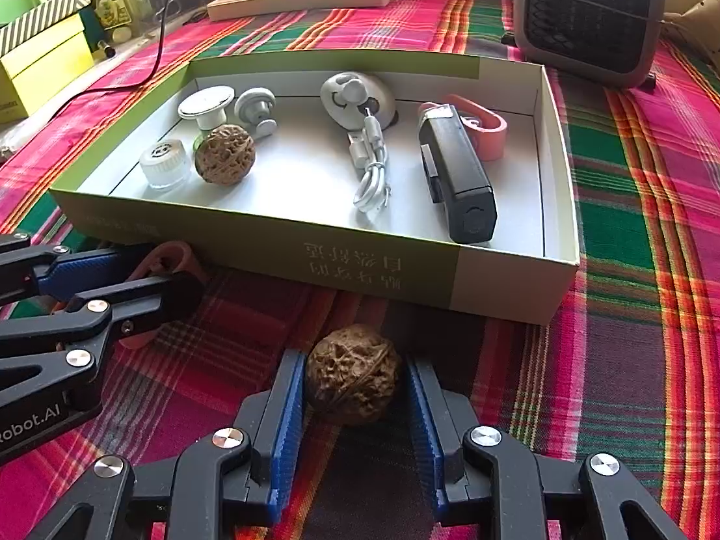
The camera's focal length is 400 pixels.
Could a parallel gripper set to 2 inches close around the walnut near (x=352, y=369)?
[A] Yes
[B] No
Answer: [A]
